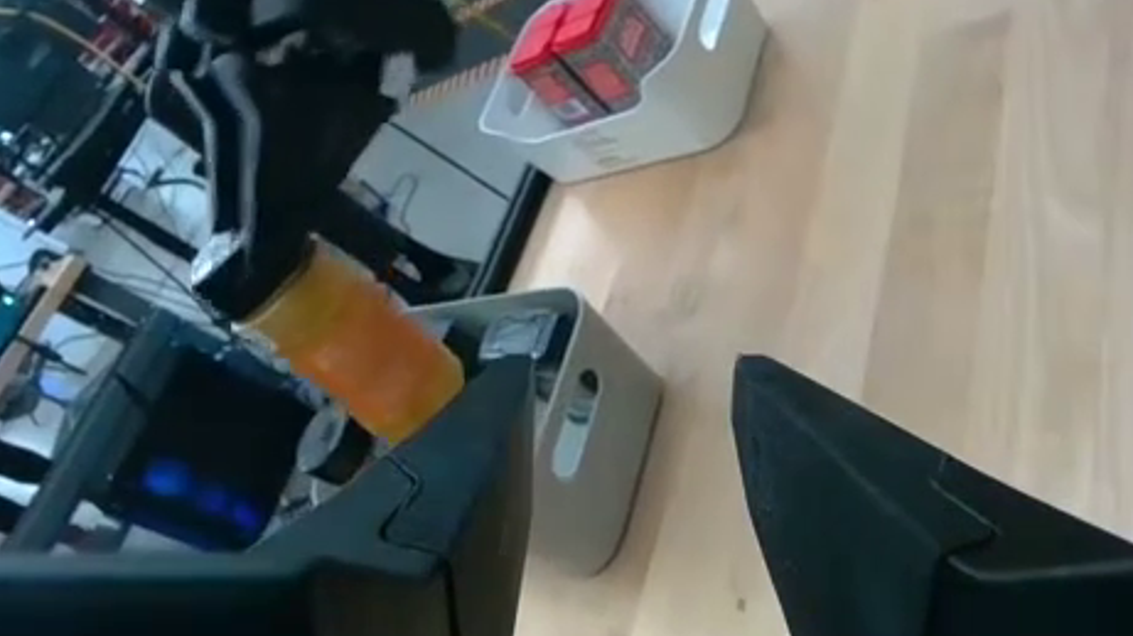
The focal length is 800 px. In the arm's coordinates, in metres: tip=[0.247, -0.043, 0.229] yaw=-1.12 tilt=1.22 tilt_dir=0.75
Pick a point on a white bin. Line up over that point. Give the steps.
White bin: at (647, 128)
Where the gripper would land: below the picture
Error right in the picture: about -0.105 m
Error up in the picture: about 0.374 m
Picture right, in the arm's axes = (cos(yaw), sin(yaw)) = (cos(-1.12), sin(-1.12)) = (0.436, -0.900)
Picture up, in the arm's axes = (-sin(yaw), cos(yaw)) = (0.900, 0.436)
Move = error right * picture right + error up * picture up = -0.105 * (0.436, -0.900) + 0.374 * (0.900, 0.436) = (0.291, 0.258) m
Goal = tip + move = (0.247, -0.043) + (0.291, 0.258) = (0.538, 0.215) m
Length of the move = sqrt(0.291^2 + 0.258^2) = 0.389 m
Lined up before moving (within 0.02 m)? 0.389 >= 0.02, so no
